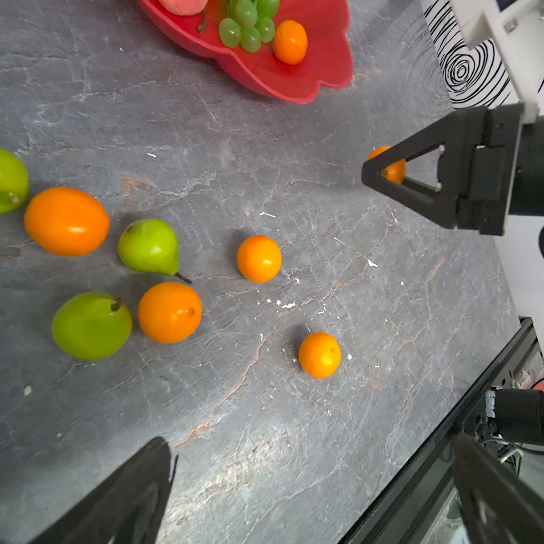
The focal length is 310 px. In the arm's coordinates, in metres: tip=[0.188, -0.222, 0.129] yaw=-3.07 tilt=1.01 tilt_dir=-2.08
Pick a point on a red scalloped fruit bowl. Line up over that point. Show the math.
Red scalloped fruit bowl: at (305, 75)
Spot straight below the gripper: (180, 416)
Offset right in the picture ≈ 0.067 m
Offset up in the picture ≈ 0.274 m
Picture right, in the arm's axes = (cos(yaw), sin(yaw)) = (cos(-3.07), sin(-3.07)) = (-0.997, -0.072)
Picture up, in the arm's axes = (-sin(yaw), cos(yaw)) = (0.072, -0.997)
Move = offset right · picture right + offset up · picture up = 0.067 · (-0.997, -0.072) + 0.274 · (0.072, -0.997) = (-0.047, -0.278) m
Target = tip + move = (0.188, -0.222) + (-0.047, -0.278) = (0.141, -0.500) m
Distance to move = √((-0.047)² + (-0.278)²) = 0.282 m
Lined up before the move (within 0.02 m)? 0.282 ≥ 0.02, so no
